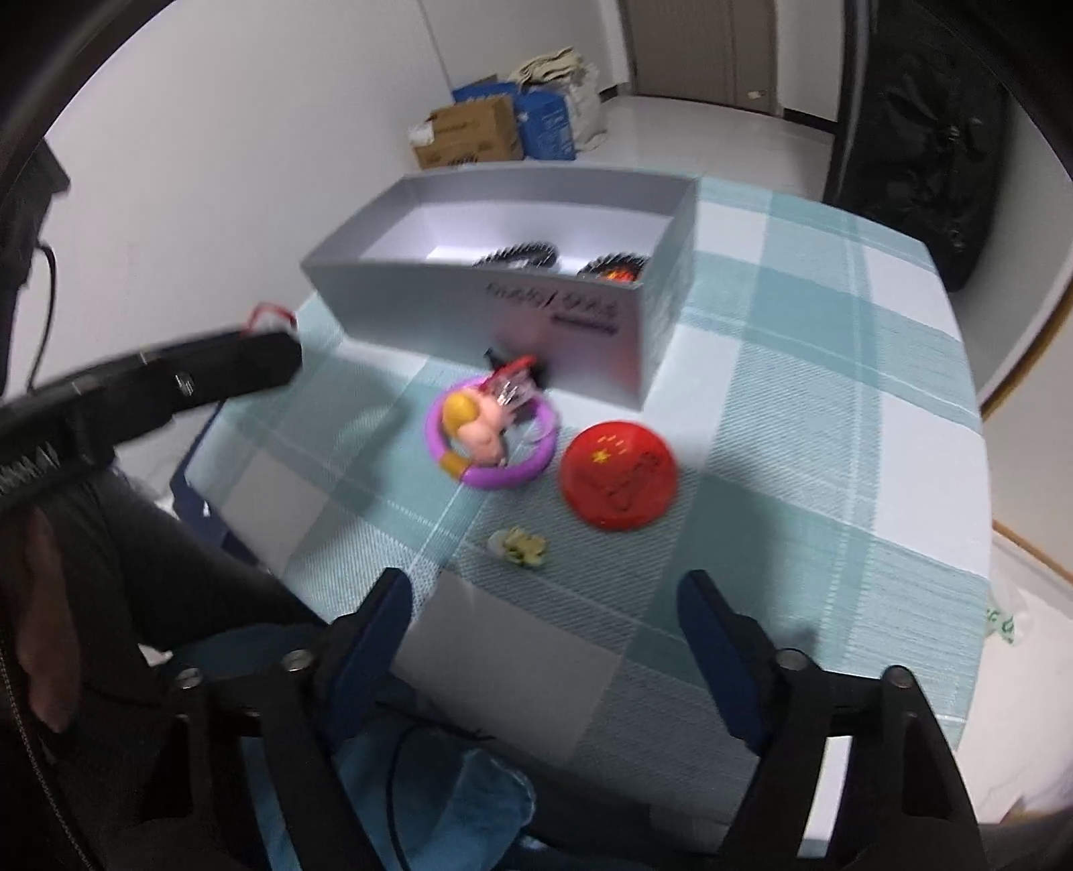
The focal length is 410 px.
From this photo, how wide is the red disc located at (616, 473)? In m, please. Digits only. 0.042
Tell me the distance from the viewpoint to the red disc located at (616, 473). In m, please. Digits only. 0.144
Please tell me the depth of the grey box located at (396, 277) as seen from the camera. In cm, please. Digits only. 15.2
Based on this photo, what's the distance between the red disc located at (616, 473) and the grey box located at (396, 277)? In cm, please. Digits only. 11.9
